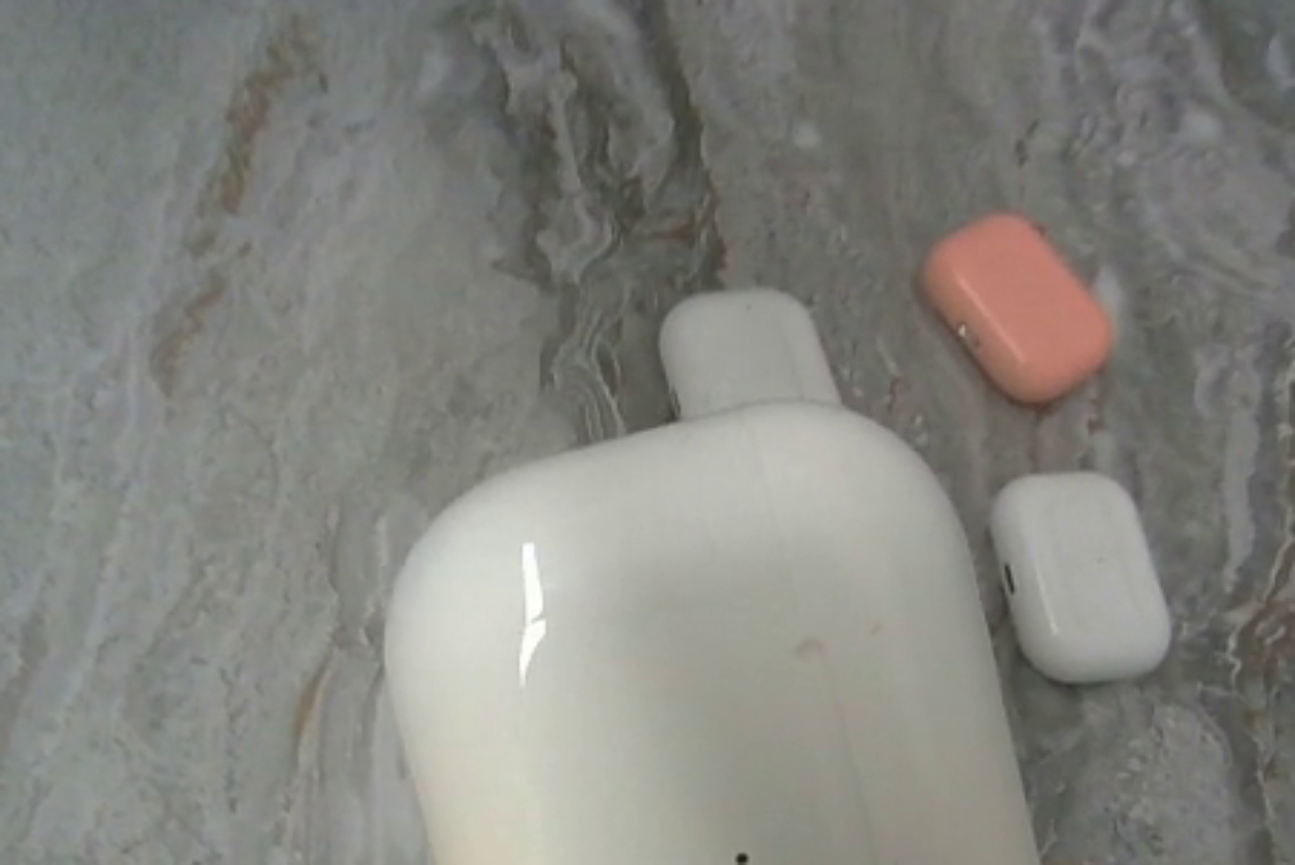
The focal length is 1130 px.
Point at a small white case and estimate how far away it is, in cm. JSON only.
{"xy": [1083, 593], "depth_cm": 29.9}
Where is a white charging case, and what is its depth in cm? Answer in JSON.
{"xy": [696, 679], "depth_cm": 7.6}
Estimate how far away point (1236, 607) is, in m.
0.339
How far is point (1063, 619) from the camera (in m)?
0.295
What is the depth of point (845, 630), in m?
0.078
